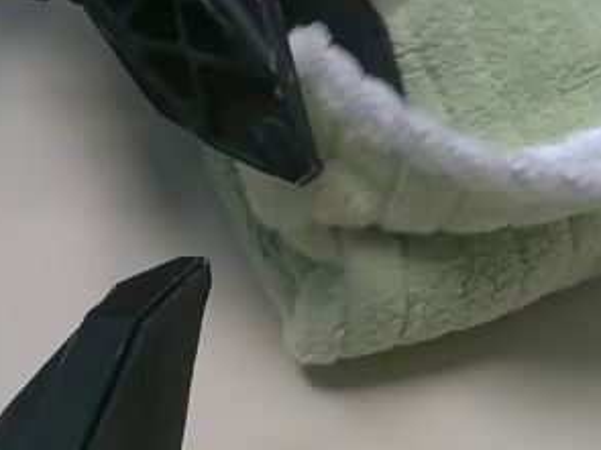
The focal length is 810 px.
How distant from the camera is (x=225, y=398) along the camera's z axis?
6.72 inches

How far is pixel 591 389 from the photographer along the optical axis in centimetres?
17.5

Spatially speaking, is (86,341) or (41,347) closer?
(86,341)

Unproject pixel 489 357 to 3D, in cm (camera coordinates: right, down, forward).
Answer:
(4.3, 3.0, 18.0)

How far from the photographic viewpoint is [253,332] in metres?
0.183

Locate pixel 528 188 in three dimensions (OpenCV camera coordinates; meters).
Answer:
(0.043, -0.007, 0.150)

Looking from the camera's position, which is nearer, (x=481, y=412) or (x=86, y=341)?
(x=86, y=341)

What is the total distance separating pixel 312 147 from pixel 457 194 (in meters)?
0.032

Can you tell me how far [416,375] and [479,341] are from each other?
0.061 feet

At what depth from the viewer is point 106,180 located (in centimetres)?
21.4

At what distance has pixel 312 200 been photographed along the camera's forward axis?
0.166 meters

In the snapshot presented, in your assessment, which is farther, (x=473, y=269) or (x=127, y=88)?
(x=127, y=88)

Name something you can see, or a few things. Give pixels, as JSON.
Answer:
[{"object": "towel", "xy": [506, 41]}]

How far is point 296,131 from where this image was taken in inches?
5.50

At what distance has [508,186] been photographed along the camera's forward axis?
0.493 ft

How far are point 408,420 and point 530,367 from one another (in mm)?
32

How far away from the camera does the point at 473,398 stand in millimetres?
172

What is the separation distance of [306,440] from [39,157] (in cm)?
10.8
